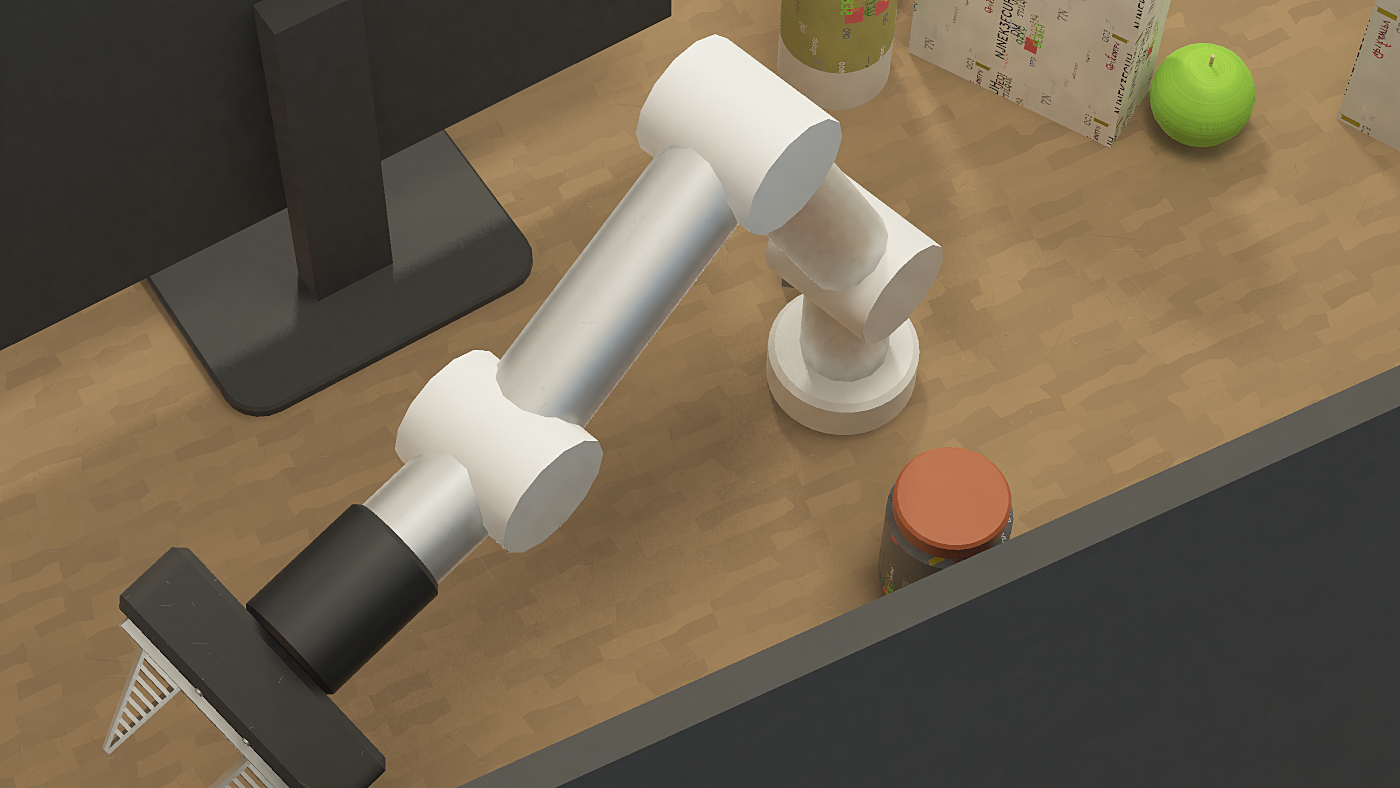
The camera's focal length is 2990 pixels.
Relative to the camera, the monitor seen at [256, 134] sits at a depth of 6 ft.
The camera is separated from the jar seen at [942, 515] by 6 ft.
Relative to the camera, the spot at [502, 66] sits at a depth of 6 ft.
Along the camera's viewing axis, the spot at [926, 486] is 6 ft out.
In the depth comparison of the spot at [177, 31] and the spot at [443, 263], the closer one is the spot at [177, 31].
